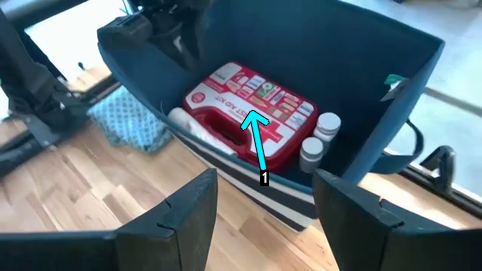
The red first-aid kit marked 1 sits 14.4 inches from the gripper's fingertips.
